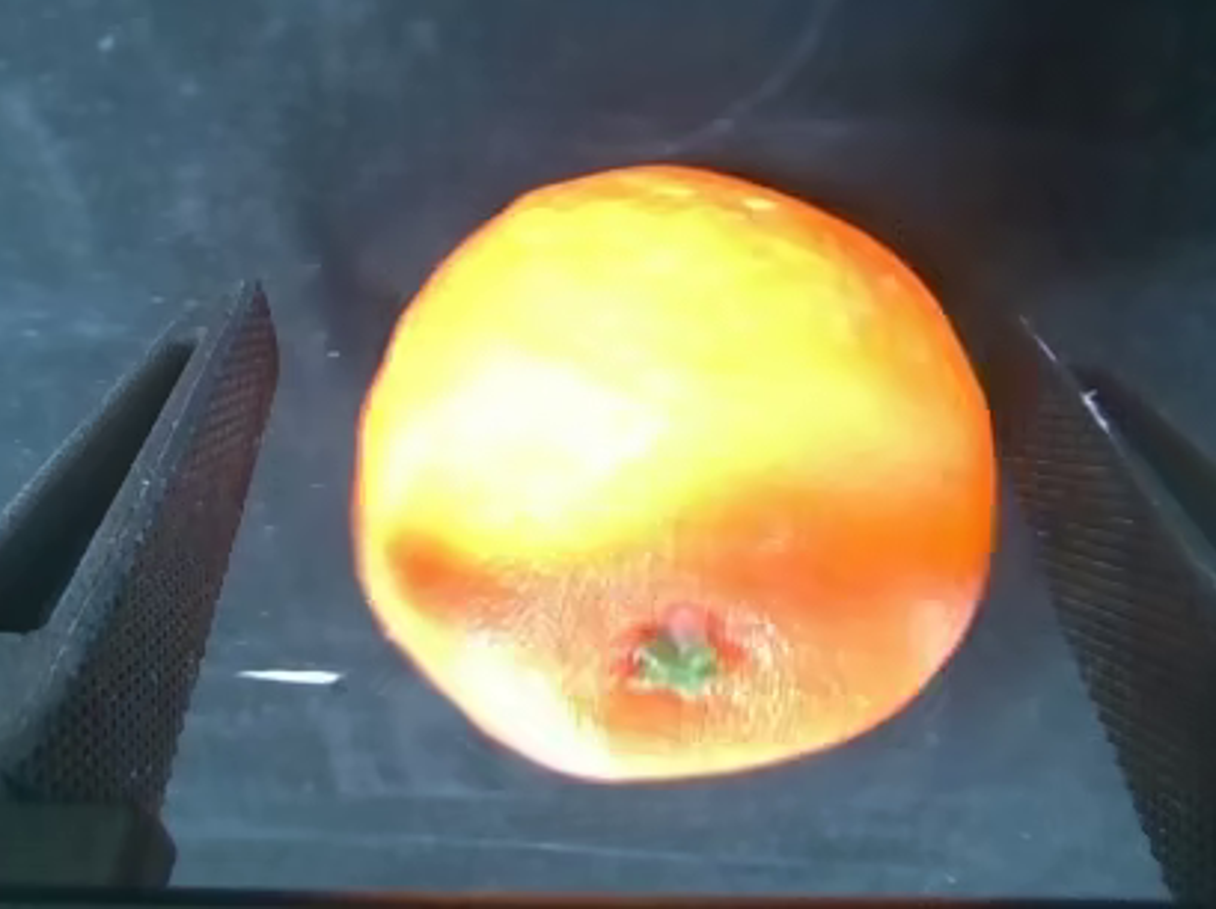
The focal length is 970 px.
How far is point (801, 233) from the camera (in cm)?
10.1
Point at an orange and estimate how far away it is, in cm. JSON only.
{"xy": [676, 488], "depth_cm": 8.7}
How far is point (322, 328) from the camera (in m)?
0.137
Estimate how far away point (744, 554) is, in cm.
8.8
